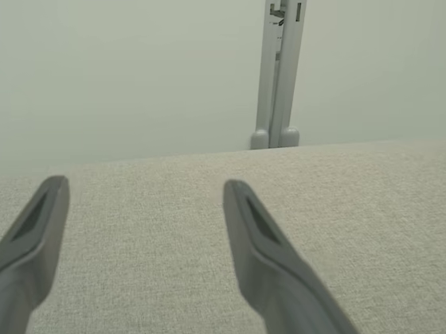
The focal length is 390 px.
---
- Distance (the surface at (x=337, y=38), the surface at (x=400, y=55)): 6 in
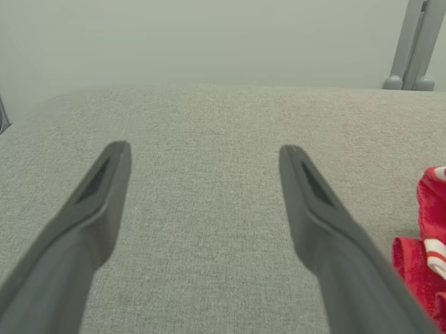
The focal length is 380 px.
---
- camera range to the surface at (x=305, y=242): 3 in
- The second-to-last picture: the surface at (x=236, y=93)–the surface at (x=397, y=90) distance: 14 in
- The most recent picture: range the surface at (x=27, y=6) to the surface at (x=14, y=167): 24 in
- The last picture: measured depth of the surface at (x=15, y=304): 2 in
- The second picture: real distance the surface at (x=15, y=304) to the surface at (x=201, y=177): 11 in
